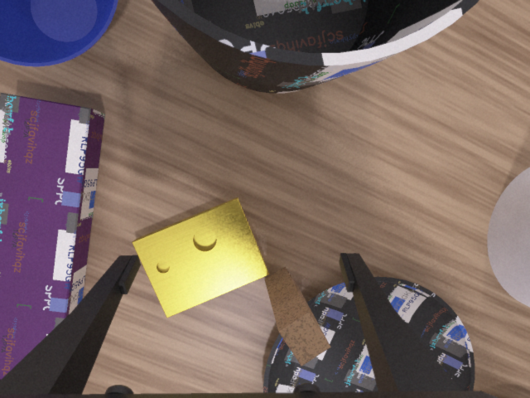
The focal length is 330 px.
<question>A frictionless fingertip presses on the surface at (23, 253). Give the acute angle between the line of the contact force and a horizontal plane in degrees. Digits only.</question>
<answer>90</answer>
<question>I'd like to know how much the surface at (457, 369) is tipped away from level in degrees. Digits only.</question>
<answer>23</answer>
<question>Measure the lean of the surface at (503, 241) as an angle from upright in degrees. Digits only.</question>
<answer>2</answer>
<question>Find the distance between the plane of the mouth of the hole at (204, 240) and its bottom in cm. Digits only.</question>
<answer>0.6</answer>
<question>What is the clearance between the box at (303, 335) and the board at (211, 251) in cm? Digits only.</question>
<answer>0.4</answer>
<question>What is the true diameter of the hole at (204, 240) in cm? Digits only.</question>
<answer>1.6</answer>
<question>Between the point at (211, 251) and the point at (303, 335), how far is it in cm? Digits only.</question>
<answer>8.8</answer>
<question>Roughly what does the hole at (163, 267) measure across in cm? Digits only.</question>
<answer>0.9</answer>
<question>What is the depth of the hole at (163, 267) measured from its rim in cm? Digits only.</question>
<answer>0.4</answer>
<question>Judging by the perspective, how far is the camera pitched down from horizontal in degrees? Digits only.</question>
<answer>83</answer>
